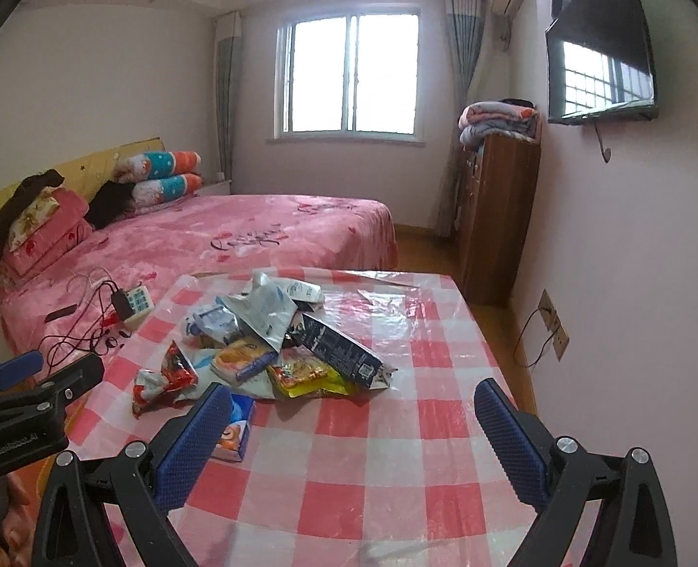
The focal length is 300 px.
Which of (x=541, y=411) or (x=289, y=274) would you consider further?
(x=541, y=411)

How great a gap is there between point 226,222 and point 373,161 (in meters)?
1.669

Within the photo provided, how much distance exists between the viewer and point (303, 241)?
104.3cm

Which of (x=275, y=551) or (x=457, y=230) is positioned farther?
(x=457, y=230)

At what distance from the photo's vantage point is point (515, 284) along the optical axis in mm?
1472

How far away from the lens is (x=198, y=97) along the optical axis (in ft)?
7.855

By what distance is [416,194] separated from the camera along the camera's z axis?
8.406 feet

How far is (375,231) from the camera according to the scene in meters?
1.485

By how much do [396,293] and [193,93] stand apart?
10.372 feet

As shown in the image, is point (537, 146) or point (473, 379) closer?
point (473, 379)

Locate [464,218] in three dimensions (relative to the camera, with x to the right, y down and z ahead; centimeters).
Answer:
(76.6, -44.0, 186.1)

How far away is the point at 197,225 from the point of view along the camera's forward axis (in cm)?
131.0

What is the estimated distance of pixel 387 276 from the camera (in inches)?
23.59

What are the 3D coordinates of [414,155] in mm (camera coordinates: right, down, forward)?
(565, -1129, 2416)

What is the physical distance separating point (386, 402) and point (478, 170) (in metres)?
1.484

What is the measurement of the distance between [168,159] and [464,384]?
7.713ft

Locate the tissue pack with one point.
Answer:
(234, 431)

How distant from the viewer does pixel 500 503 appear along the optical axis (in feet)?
0.639
